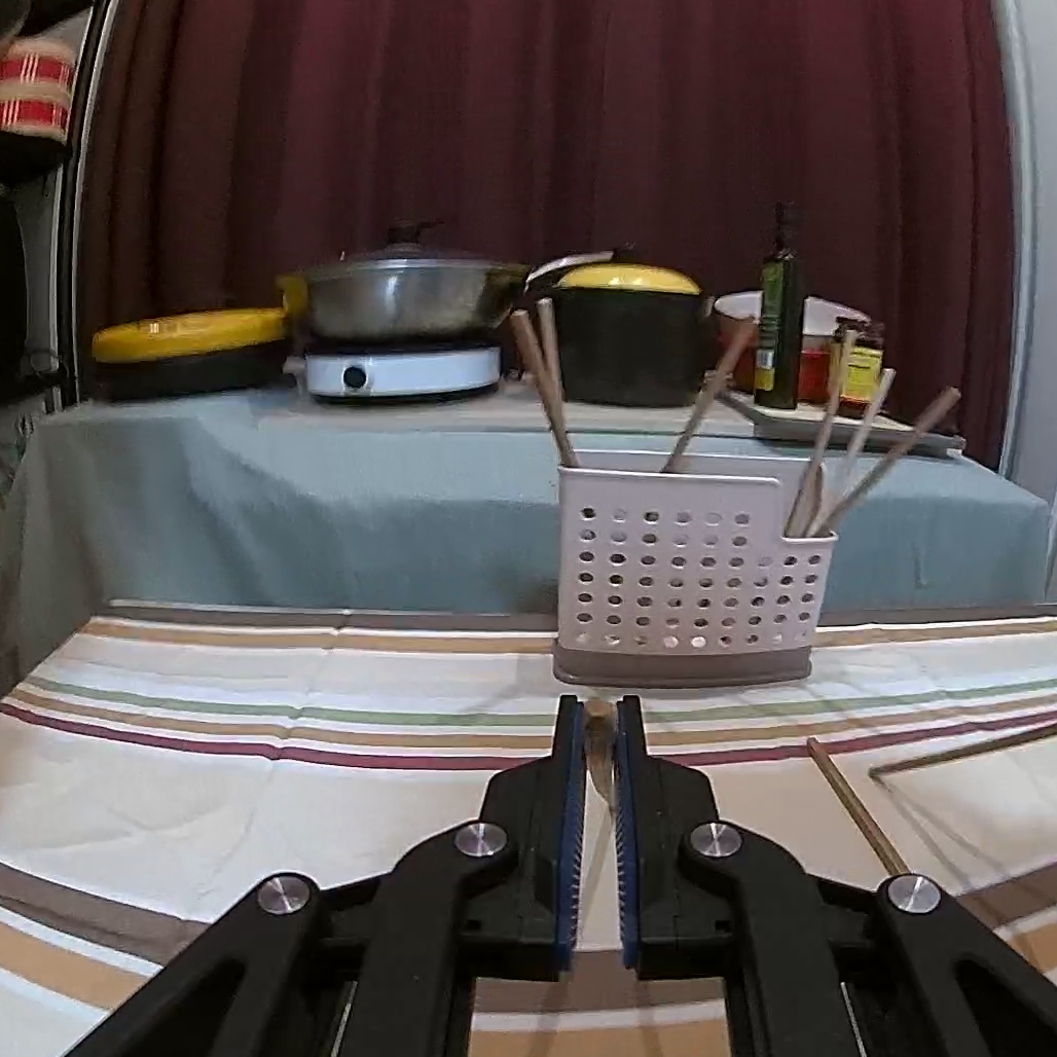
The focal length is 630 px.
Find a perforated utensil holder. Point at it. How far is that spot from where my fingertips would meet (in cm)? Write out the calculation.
Where the fingertips would meet: at (599, 726), depth ≈ 13.1 cm
Perforated utensil holder: at (683, 580), depth ≈ 40.0 cm
Ahead = object depth - fingertip depth = 40.0 - 13.1 = 26.9 cm
Right of the fingertips ≈ 5.3 cm
Down from the fingertips ≈ -2.3 cm
Total distance = sqrt(ahead^2 + right^2 + down^2) = sqrt(26.9^2 + 5.3^2 + (-2.3)^2) = 27.5 cm
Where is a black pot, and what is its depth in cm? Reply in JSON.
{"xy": [631, 325], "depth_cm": 70.6}
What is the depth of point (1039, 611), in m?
0.550
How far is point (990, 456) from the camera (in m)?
1.017
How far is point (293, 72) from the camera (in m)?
0.773
